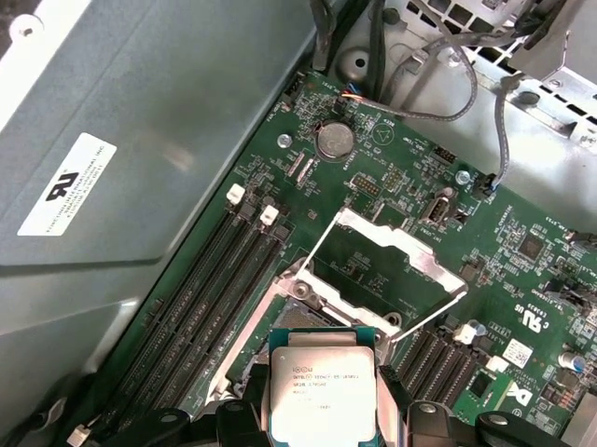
Input: Depth to the point at x=451, y=277, please. (in centimeters)
Output: 15cm
Input: Determine whether the cpu at x=322, y=392 is positioned at a distance of less than 6cm from the camera.
Output: no
Input: I'd like to know the distance between the point at x=455, y=261 and the cpu at x=322, y=392. (in centimeters)
Output: 10cm
Input: How far is the point at x=423, y=120 from where the picture was taken? (in centimeters)
Output: 22cm
Input: Tell me: the point at x=476, y=330 or the point at x=447, y=112, which is nearer the camera?
Output: the point at x=476, y=330
Input: Where along the depth axis is the point at x=455, y=261, counting from the camera? (in centimeters)
Output: 20cm
